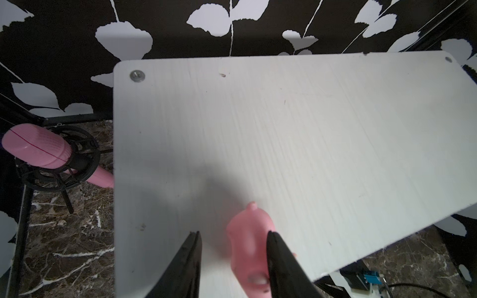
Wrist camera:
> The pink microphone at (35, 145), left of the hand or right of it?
Left
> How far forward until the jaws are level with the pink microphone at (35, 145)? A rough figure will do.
Around 0.13 meters
